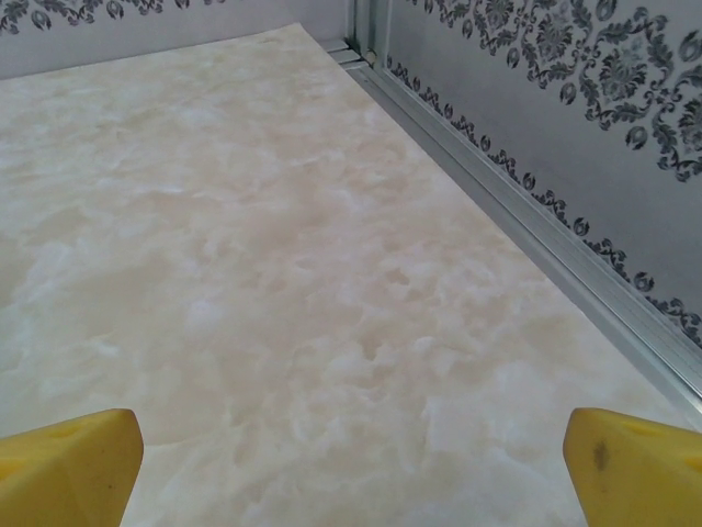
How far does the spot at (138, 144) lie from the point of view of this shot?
32.7 cm
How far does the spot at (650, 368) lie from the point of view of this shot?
23.6 cm
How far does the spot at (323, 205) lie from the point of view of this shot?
28.7 cm
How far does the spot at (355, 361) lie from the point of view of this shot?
21.5 cm
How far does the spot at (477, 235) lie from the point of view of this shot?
27.2 cm
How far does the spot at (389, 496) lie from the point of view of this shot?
17.6 cm
